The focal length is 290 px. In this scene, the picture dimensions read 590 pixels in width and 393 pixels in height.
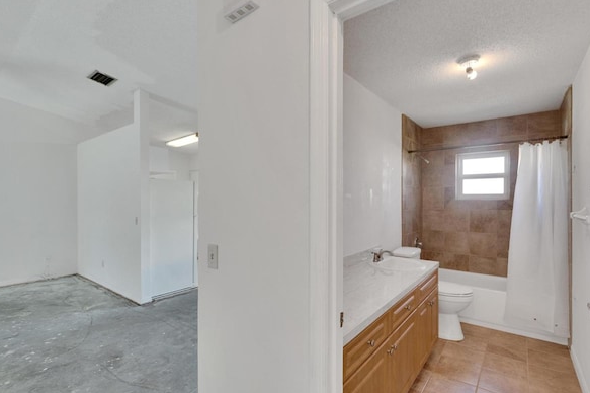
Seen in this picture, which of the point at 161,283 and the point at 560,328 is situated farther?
the point at 161,283

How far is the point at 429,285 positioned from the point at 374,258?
494mm

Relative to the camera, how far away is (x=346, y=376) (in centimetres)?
121

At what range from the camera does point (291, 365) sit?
42.3 inches

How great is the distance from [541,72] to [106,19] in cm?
359

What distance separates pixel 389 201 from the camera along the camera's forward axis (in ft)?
10.1

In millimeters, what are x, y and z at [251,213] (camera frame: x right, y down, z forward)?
(-178, 68, 1203)

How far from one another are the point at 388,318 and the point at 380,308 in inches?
6.5

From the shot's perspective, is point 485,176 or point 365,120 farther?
point 485,176

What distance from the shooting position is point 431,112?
3335 millimetres

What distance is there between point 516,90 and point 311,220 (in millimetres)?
2763

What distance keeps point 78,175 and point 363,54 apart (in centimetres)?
565

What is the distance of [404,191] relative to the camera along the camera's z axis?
3.44m

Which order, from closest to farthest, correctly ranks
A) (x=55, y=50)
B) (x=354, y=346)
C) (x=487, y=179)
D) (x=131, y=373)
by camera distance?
(x=354, y=346)
(x=131, y=373)
(x=55, y=50)
(x=487, y=179)

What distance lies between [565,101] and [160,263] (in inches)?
198

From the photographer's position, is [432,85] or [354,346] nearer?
[354,346]

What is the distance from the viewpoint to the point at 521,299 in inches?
114

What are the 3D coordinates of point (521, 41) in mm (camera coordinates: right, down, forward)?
(1450, -993, 1783)

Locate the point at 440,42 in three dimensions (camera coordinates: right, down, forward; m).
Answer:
(0.95, -1.00, 1.83)

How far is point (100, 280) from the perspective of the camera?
473cm

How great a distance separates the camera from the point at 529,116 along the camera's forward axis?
10.8 ft

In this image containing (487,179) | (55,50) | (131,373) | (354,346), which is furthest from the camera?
(487,179)

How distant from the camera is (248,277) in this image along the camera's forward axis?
48.1 inches
